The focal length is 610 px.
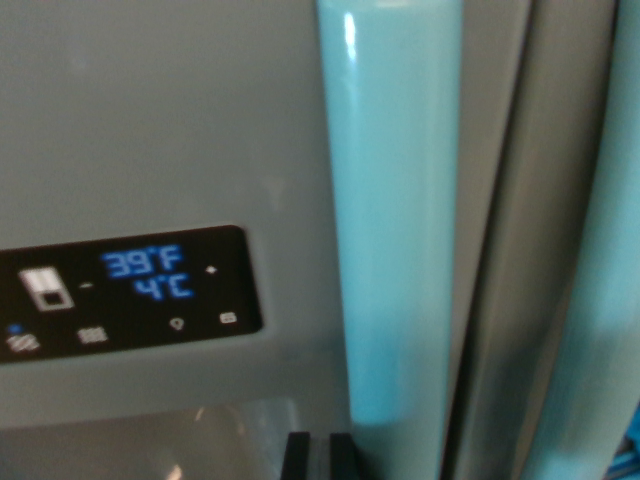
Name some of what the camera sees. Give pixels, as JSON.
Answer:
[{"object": "fridge door", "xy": [150, 120]}]

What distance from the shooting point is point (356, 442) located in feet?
0.448
